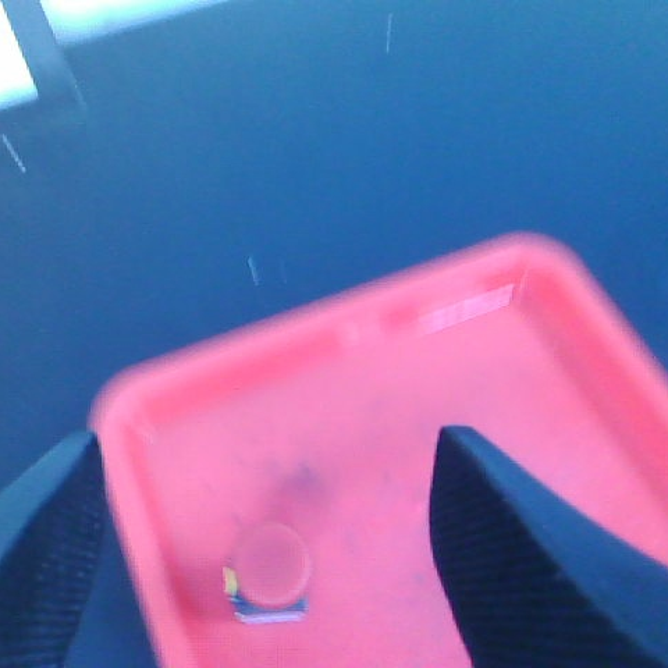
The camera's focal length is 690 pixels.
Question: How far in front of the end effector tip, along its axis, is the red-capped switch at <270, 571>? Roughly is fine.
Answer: 16 cm

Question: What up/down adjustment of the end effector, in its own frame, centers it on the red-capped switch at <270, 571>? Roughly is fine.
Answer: down by 17 cm

